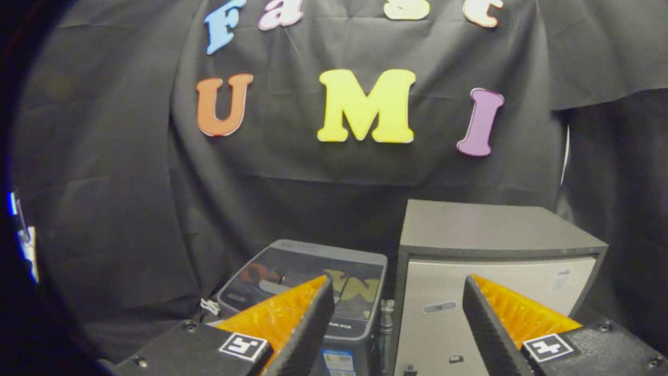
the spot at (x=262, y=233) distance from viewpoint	46 inches
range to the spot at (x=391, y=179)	38 inches
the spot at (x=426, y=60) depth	32 inches
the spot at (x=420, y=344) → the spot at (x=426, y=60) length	39 inches
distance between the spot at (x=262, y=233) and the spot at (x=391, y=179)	25 inches
